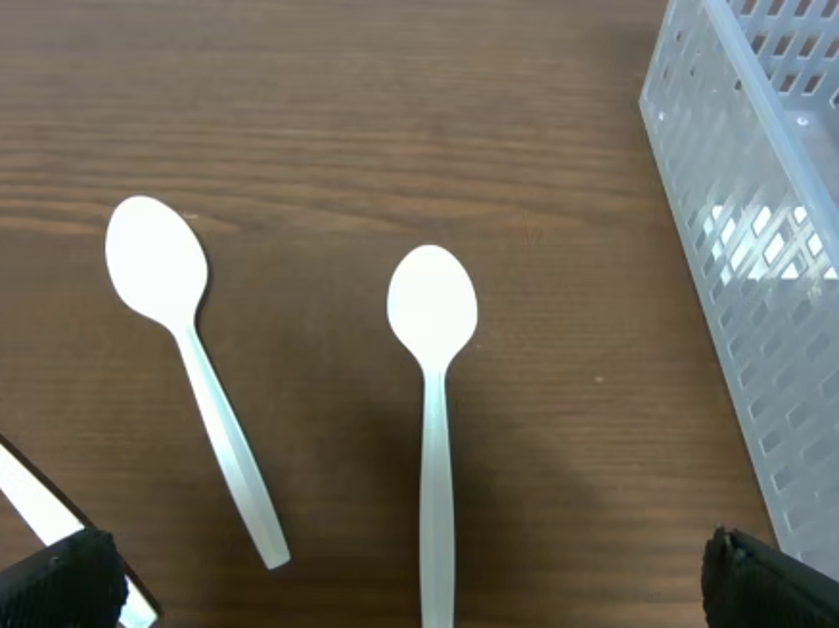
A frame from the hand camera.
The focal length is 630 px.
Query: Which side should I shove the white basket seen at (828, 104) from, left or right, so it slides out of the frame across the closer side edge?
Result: left
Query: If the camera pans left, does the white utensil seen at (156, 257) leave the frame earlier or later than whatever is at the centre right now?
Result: later
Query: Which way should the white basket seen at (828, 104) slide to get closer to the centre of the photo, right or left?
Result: left
